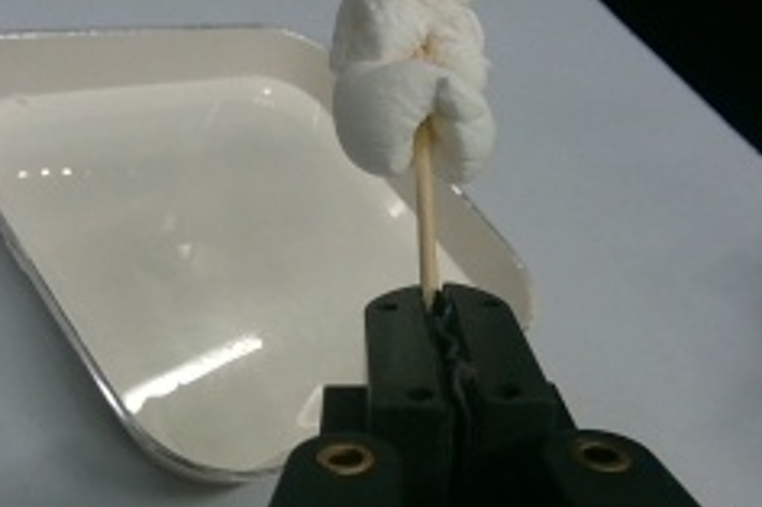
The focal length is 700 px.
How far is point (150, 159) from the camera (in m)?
0.221
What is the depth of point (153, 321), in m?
0.188
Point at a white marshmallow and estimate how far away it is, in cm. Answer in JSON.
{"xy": [392, 95], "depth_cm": 9.8}
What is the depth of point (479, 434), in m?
0.079
